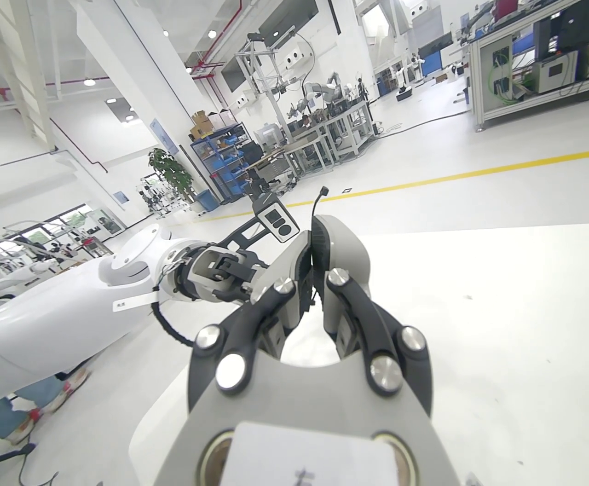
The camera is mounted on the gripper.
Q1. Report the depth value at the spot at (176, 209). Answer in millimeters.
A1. 5477

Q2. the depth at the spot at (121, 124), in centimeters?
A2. 560.1

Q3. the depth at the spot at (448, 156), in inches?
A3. 85.6

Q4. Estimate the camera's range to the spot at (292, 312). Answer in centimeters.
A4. 8.7

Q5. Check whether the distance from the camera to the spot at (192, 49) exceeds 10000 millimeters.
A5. no

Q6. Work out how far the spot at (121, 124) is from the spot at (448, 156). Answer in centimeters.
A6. 776.2

